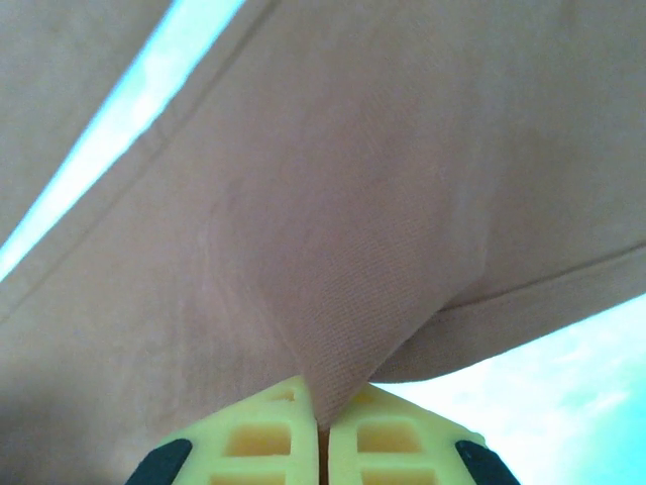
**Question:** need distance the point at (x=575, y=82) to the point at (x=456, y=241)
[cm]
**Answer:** roughly 7.0 cm

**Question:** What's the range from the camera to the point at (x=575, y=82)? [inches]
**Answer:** roughly 5.5 in

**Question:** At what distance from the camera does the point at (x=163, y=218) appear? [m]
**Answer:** roughly 0.195 m

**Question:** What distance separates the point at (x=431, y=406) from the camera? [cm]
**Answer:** roughly 17.3 cm

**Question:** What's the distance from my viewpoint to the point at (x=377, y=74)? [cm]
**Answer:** roughly 15.5 cm

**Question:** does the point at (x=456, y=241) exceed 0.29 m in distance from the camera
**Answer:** no

